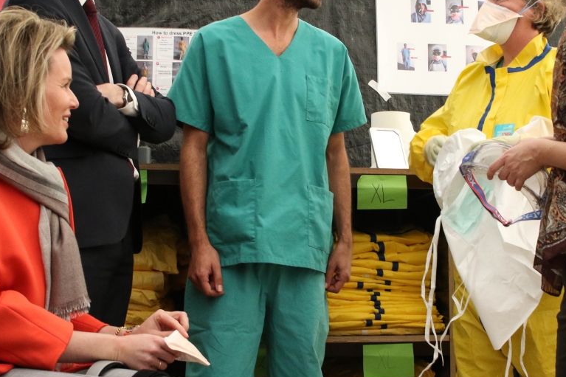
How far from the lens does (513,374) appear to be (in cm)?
227

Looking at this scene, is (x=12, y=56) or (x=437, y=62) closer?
(x=12, y=56)

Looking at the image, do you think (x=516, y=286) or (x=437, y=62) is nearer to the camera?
(x=516, y=286)

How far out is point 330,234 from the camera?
226 centimetres

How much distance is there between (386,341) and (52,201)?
4.45ft

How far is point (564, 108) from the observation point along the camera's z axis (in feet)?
5.05

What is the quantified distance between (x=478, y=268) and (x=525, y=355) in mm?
288

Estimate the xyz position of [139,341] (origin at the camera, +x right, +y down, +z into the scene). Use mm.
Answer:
(-256, 275, 1432)

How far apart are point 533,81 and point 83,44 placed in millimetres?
1283

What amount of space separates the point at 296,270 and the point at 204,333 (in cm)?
30

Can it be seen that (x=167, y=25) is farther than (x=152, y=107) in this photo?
Yes

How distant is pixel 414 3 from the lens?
11.1 feet

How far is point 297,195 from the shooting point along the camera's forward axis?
218cm

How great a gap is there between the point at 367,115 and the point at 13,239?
7.08ft

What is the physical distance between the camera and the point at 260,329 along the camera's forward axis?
2136 millimetres

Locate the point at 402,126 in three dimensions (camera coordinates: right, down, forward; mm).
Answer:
(455, -236, 3051)

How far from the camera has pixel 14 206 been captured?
1.44 meters

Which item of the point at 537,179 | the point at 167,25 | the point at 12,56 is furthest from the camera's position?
the point at 167,25

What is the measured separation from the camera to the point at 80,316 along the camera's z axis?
157 cm

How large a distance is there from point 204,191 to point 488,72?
0.98 meters

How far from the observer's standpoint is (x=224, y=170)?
2.19 meters

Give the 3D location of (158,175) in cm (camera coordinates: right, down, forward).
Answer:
(-37, -4, 241)

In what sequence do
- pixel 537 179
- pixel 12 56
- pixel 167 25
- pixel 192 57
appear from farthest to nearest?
1. pixel 167 25
2. pixel 192 57
3. pixel 537 179
4. pixel 12 56
